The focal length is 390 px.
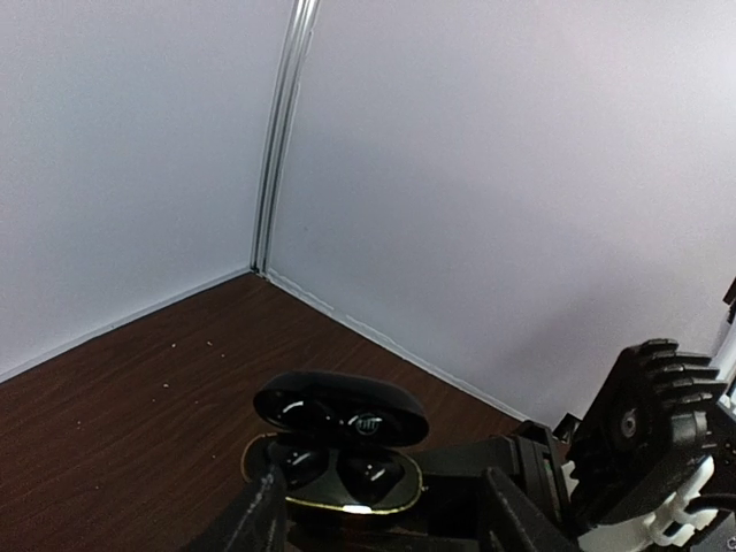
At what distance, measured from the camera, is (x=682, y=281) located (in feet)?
1.481

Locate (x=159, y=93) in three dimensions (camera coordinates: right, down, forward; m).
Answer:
(-0.326, -0.289, 0.464)

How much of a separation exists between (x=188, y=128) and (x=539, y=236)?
1.910 feet

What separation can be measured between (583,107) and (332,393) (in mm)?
544

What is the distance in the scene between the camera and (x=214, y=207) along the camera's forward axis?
26.32 inches

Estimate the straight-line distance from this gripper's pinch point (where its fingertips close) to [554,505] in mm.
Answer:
76

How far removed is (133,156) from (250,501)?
22.80 inches

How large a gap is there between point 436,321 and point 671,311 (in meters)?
0.401

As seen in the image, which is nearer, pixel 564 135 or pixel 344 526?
pixel 344 526

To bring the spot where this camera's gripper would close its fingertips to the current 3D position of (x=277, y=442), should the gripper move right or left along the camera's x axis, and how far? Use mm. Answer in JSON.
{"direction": "left", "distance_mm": 29}

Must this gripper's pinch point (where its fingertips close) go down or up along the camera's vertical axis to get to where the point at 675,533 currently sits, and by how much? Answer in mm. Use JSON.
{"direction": "down", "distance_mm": 20}

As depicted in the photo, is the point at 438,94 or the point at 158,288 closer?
the point at 438,94

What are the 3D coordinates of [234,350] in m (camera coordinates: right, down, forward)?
(-0.226, 0.098, 0.575)

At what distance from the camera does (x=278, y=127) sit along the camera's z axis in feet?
2.281

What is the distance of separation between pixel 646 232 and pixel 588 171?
0.124 metres

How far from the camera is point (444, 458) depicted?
0.415 feet

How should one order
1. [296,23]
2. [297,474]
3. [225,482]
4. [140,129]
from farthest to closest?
[296,23] > [140,129] > [225,482] > [297,474]

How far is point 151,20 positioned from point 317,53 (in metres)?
0.322

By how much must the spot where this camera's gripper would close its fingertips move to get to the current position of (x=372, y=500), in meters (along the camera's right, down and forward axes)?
(-0.003, 0.006, 0.002)

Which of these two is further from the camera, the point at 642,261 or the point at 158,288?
the point at 158,288

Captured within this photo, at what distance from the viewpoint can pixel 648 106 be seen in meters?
0.407

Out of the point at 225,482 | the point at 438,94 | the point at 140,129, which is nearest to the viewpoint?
the point at 225,482

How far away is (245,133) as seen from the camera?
25.78 inches

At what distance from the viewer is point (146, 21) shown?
38.2 cm

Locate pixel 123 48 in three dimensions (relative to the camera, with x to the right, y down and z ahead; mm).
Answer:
(-345, -324, 378)

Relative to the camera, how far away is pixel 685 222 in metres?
0.427

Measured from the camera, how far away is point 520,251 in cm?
57.0
